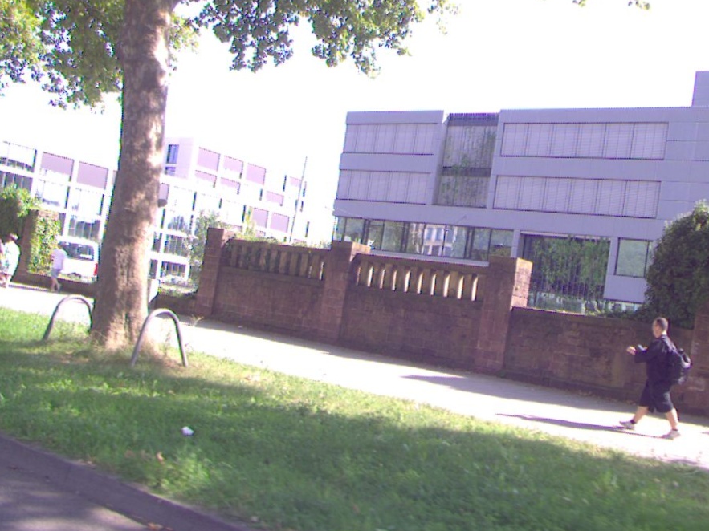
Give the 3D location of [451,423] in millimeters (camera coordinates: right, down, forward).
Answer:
(1156, 1786, 9214)

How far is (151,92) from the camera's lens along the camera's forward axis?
10816mm

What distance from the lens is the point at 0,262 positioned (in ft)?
70.4

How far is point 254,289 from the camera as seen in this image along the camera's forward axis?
22049 millimetres

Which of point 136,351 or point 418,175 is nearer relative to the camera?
point 136,351

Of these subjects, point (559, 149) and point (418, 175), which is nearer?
point (559, 149)

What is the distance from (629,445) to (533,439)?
1670mm

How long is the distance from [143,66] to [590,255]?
44.9m

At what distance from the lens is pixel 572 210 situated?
174ft

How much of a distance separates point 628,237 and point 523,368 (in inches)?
1448

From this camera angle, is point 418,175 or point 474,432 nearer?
point 474,432

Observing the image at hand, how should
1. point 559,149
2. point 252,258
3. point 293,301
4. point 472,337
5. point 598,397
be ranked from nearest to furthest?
1. point 598,397
2. point 472,337
3. point 293,301
4. point 252,258
5. point 559,149

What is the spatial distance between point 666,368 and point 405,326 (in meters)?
8.57

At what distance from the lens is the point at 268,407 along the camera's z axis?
8.54 metres

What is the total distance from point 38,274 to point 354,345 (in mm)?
13940

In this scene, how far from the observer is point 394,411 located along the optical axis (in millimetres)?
9241

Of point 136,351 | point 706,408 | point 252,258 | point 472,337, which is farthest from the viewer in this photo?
point 252,258

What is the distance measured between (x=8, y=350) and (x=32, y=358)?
0.47 m

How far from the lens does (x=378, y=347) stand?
18938mm

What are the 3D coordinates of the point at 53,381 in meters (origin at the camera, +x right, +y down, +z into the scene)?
(-2.95, 1.12, 8.39)

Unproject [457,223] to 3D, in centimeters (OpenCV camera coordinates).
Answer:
(775, -303, 5889)

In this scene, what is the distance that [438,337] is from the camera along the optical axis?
18.0 meters

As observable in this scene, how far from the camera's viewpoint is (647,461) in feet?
27.9
